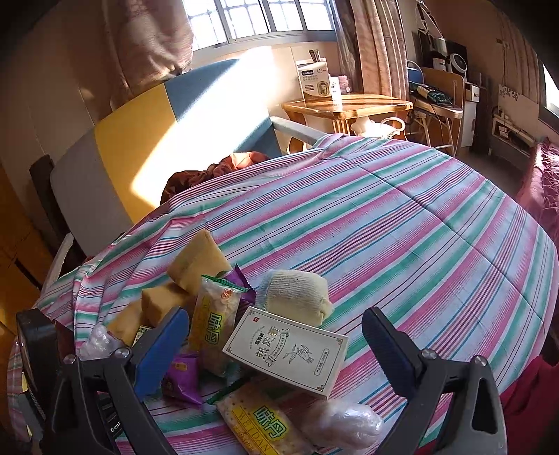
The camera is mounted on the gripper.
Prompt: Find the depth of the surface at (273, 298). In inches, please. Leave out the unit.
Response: 8.3

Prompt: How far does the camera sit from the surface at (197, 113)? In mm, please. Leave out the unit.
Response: 725

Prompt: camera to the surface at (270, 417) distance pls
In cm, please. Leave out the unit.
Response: 13.8

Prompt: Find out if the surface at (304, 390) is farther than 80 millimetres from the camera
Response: Yep.

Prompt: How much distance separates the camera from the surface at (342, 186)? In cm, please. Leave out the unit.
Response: 37.7

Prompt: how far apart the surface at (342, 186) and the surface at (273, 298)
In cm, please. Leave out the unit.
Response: 26.6

